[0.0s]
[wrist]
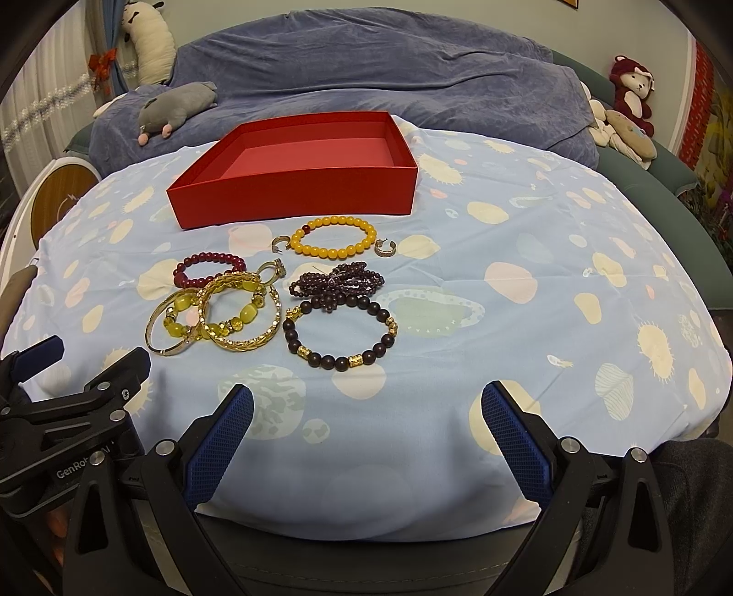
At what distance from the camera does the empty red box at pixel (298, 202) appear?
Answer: The empty red box at pixel (298, 202) is at a depth of 23.8 cm.
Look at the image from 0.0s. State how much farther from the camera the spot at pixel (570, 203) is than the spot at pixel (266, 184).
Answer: The difference in camera distance, the spot at pixel (570, 203) minus the spot at pixel (266, 184), is 8.7 cm.
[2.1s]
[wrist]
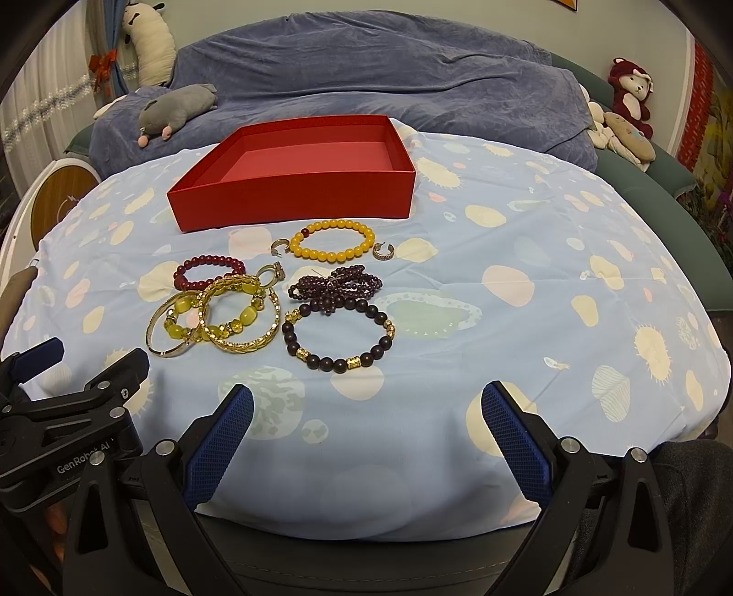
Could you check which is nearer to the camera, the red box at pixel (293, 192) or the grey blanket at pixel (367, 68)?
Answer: Looking at the red box at pixel (293, 192) and the grey blanket at pixel (367, 68), the camera sits closer to the red box.
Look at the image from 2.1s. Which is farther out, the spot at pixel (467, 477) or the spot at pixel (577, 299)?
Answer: Ranking the spot at pixel (467, 477) and the spot at pixel (577, 299) by depth, the farther comes out as the spot at pixel (577, 299).
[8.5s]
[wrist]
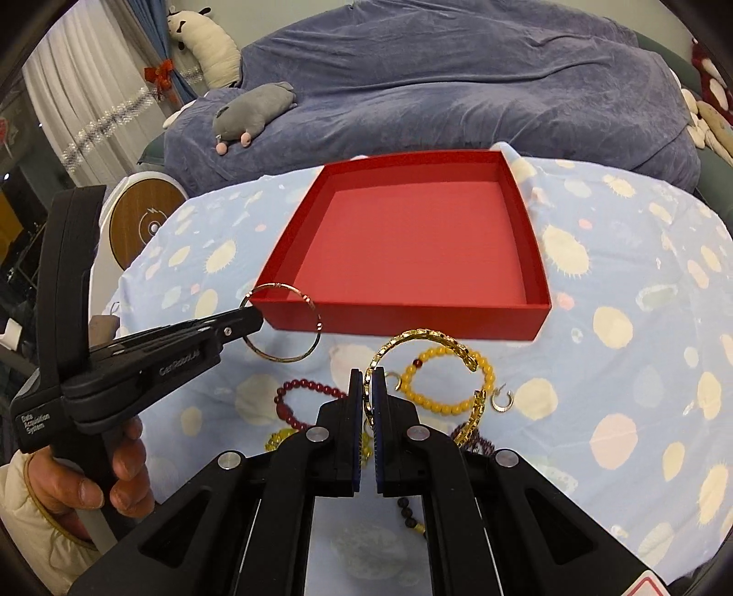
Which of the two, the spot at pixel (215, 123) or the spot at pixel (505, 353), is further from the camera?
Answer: Looking at the spot at pixel (215, 123) and the spot at pixel (505, 353), the one further back is the spot at pixel (215, 123).
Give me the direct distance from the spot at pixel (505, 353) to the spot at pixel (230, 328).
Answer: The spot at pixel (505, 353) and the spot at pixel (230, 328) sit about 19.9 cm from each other.
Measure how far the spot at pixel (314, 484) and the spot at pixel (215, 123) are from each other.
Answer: Measured point to point, the spot at pixel (314, 484) and the spot at pixel (215, 123) are 128.5 cm apart.
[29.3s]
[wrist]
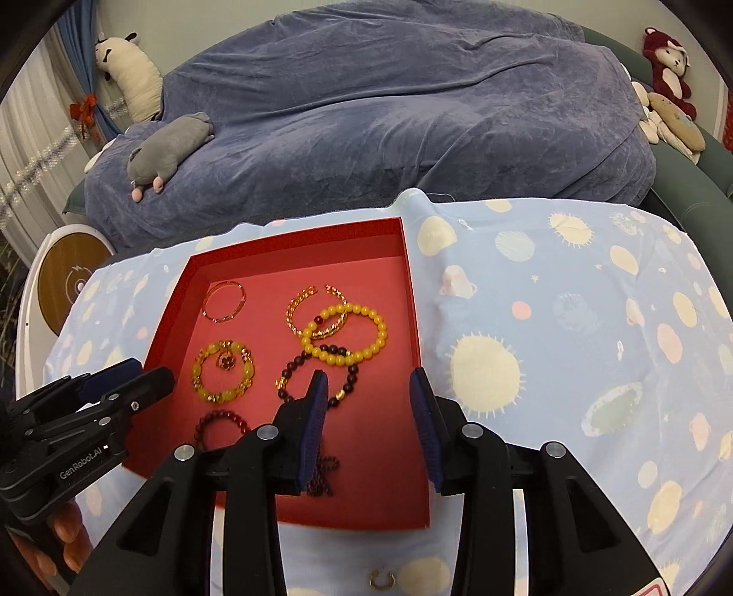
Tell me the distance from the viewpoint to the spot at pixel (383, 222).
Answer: From the lens, the spot at pixel (383, 222) is about 25.0 cm away.
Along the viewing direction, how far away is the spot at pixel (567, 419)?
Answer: Measured from the camera, the spot at pixel (567, 419) is 16.6 cm away.
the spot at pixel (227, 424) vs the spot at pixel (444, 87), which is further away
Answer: Comparing the spot at pixel (444, 87) and the spot at pixel (227, 424), the more distant object is the spot at pixel (444, 87).
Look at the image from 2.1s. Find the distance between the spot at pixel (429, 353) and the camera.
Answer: As far as I can tell, the spot at pixel (429, 353) is 16.8 cm from the camera.
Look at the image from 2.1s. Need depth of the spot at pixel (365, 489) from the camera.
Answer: The depth of the spot at pixel (365, 489) is 11.9 cm.
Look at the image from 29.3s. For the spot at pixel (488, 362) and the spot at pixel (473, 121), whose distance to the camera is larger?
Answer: Measured from the camera, the farther of the spot at pixel (488, 362) and the spot at pixel (473, 121) is the spot at pixel (473, 121).
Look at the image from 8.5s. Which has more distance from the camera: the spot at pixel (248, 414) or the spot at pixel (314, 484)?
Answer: Between the spot at pixel (314, 484) and the spot at pixel (248, 414), the more distant from the lens is the spot at pixel (248, 414).
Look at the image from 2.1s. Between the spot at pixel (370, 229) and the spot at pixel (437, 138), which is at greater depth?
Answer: Of the spot at pixel (370, 229) and the spot at pixel (437, 138), the one sitting further away is the spot at pixel (437, 138).
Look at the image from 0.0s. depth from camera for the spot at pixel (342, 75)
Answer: From where the picture was taken, the spot at pixel (342, 75) is about 95.1 cm away.
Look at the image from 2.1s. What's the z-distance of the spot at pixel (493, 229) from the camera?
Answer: The depth of the spot at pixel (493, 229) is 25.7 cm.
